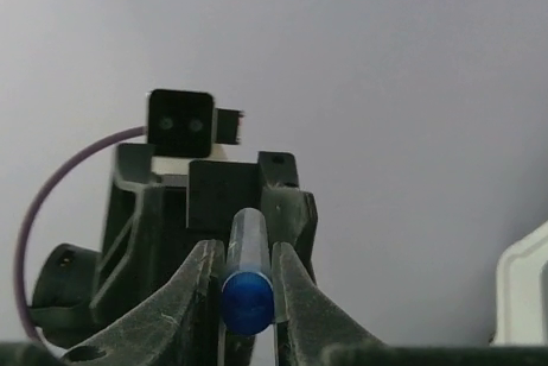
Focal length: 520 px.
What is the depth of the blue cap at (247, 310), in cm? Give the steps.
True size ≈ 1.4 cm
Edges: (247, 271), (247, 334)
Apparent size = 334 − 271 = 63 px
Depth = focal length × true size ÷ apparent size = 520 × 1.4 ÷ 63 = 11.6 cm
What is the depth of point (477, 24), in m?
0.631
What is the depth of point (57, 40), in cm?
65.4
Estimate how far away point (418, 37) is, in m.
0.637
